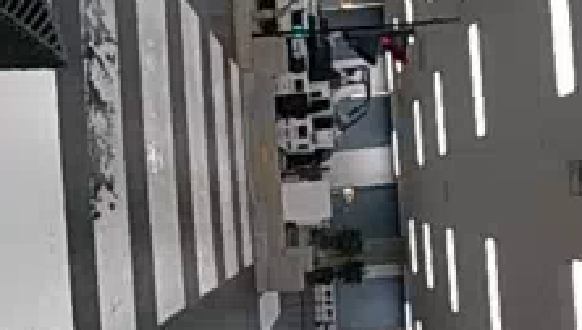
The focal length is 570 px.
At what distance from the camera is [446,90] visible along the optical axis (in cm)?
813.9

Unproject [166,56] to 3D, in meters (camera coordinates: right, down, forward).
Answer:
(-0.818, -0.708, 3.744)

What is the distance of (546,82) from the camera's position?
4.437 metres

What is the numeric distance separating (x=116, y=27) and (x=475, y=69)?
4.592 metres

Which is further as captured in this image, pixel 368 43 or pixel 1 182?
pixel 368 43

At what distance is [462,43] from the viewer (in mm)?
7040

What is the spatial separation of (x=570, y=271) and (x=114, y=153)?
10.947 ft

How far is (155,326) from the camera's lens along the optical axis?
3082 mm

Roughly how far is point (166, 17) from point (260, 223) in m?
3.659

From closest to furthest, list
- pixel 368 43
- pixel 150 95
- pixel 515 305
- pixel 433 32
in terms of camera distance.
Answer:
pixel 150 95
pixel 515 305
pixel 368 43
pixel 433 32

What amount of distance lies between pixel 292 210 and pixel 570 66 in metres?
5.436

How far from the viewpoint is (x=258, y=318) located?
6.452 meters

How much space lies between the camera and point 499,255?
5993 millimetres

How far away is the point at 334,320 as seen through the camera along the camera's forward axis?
38.332ft

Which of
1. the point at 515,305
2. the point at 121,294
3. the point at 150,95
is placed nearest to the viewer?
the point at 121,294

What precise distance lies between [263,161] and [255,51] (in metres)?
1.487

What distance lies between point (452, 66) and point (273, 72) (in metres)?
2.488

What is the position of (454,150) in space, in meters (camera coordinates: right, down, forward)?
(2.208, -0.185, 7.827)

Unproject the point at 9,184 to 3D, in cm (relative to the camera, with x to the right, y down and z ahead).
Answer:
(-27.6, 1.9, 54.5)

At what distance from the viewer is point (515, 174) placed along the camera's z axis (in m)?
5.326

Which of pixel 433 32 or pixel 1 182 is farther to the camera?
pixel 433 32

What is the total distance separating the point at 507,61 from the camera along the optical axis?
538.8cm

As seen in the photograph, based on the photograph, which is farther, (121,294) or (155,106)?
(155,106)
